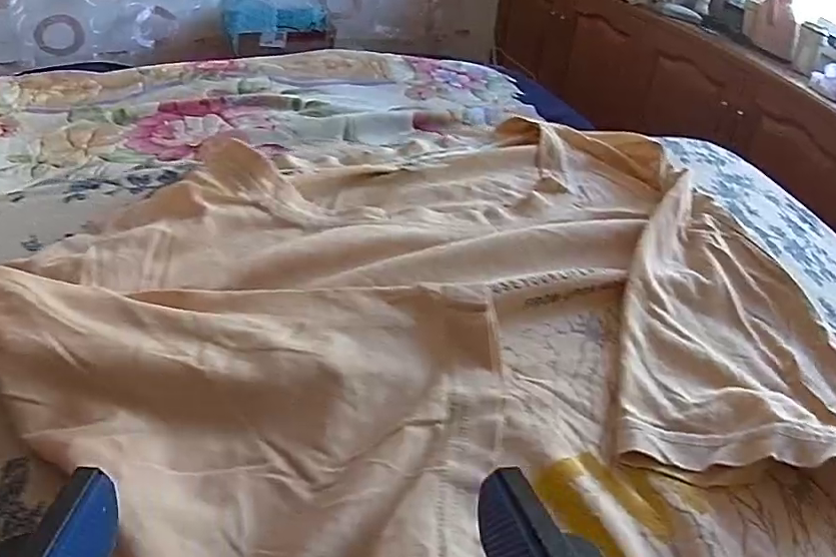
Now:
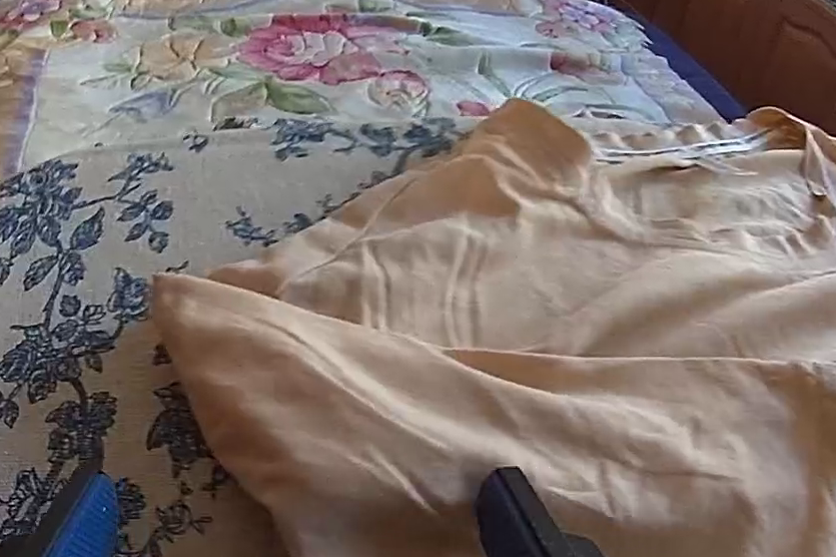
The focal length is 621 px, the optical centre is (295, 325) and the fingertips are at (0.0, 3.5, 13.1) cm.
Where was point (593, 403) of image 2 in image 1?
[213, 315]
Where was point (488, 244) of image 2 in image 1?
[176, 235]
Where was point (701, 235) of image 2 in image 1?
[376, 215]
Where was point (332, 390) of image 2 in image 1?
[34, 309]
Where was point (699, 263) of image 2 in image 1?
[353, 232]
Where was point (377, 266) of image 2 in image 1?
[96, 253]
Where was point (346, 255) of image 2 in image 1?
[79, 249]
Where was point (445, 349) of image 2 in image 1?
[121, 292]
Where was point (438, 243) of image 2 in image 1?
[139, 237]
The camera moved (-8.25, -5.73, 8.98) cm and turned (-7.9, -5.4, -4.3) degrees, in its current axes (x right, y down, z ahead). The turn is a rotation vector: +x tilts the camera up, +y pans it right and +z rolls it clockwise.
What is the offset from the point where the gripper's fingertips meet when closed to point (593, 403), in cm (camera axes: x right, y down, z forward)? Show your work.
In image 1: (213, 315)
Lens distortion: too large to triangulate
Depth ≈ 14.2 cm
Right of the camera ≈ 7.5 cm
Down from the camera ≈ 1.9 cm
Offset = (right, down, depth) − fingertips = (7.5, 1.9, 14.2) − (0.0, 3.5, 13.1) = (7.5, -1.6, 1.1) cm
Between the fingers? no
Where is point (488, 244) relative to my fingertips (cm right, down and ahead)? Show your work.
In image 1: (176, 235)
Lens distortion: small
Without the rotation = (176, 235) rotated by (7.9, 5.4, 4.3) degrees = (244, 140)
Disparity in x = 244 − 488 = -244 px
Pixels from centre = 244 − 295 = -51 px
Depth = (focal length × move right − pixels from centre × move ahead) / disparity = (621 × (-8.25) − (-51) × 8.98) / (-244) = (-5123.25 − (-457.98)) / (-244) = -4665.27 / (-244) = 19.1 cm
Right of the camera ≈ 6.2 cm
Down from the camera ≈ -2.6 cm
Offset = (right, down, depth) − fingertips = (6.2, -2.6, 19.1) − (0.0, 3.5, 13.1) = (6.2, -6.1, 6.0) cm
Between the fingers? no
